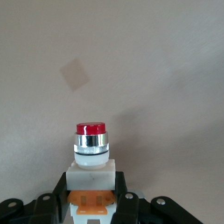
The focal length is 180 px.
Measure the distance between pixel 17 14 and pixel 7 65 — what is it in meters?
0.057

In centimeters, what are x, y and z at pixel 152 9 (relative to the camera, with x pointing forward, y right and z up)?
(18.7, 4.1, 10.5)

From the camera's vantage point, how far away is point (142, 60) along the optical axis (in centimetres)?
18.8

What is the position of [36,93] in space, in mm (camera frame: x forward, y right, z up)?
(196, -83, 20)

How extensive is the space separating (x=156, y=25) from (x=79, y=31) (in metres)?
0.081

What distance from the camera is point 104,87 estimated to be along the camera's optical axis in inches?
7.52

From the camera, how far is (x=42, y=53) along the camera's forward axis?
0.195m

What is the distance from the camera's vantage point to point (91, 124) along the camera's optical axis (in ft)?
0.475

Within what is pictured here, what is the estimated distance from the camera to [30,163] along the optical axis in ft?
0.650

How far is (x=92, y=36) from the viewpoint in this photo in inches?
7.51

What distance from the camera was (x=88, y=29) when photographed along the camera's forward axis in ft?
0.626

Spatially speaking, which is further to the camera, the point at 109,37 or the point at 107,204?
the point at 109,37

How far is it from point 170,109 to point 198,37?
7.7 cm

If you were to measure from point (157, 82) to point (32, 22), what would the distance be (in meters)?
0.151

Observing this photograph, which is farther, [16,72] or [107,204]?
[16,72]

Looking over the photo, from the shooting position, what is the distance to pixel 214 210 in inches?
7.35
